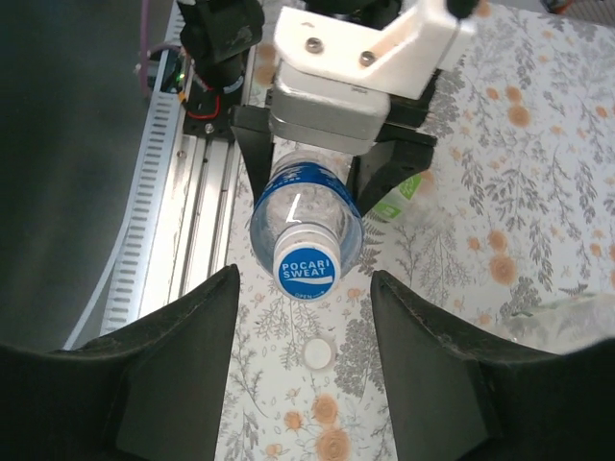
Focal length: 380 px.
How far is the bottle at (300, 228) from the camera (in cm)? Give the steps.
Real size: about 6.1 cm
Opposite edges: (256, 258), (350, 196)
Size in the image = sqrt((350 - 256)^2 + (258 - 196)^2) = 113 px
Distance = focal length * real size / size in the image = 380 * 6.1 / 113 = 20.5 cm
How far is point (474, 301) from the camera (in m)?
0.51
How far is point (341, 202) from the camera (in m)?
0.20
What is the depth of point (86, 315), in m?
0.43
